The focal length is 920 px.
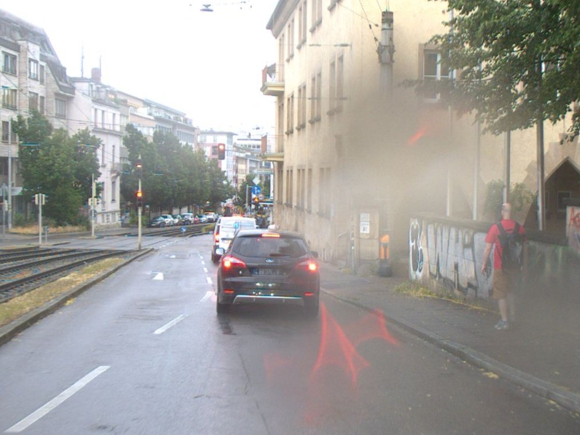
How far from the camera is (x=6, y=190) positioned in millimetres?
77926

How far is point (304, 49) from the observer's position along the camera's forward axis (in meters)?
44.6

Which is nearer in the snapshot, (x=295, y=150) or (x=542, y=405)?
(x=542, y=405)

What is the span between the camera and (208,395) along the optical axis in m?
8.81

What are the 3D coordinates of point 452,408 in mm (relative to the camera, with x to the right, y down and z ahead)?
(1530, 1722, 8665)

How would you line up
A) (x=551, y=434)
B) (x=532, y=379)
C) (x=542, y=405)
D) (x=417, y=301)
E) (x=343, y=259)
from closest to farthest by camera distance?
(x=551, y=434)
(x=542, y=405)
(x=532, y=379)
(x=417, y=301)
(x=343, y=259)

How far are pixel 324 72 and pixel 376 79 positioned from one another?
7190mm

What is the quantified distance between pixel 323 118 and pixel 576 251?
2517 cm

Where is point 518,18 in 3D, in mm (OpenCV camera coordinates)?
(3299, -2741, 13297)

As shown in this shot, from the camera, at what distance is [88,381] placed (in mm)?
9591

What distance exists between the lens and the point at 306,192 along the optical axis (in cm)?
4313

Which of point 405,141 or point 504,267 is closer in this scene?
point 504,267

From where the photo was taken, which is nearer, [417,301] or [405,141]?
[417,301]

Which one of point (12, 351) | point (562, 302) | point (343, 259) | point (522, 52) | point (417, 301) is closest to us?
point (12, 351)

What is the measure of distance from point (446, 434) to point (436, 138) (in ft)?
80.5

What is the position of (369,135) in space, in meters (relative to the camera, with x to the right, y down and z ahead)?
(2.65, -2.60, 30.69)

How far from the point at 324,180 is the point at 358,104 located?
7.85 m

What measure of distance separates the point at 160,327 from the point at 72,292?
20.5ft

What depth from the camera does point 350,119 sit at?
31376mm

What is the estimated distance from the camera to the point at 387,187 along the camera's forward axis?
1181 inches

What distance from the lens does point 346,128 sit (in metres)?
32.1

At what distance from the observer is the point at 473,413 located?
8.33 metres

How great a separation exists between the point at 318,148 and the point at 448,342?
26.6 metres
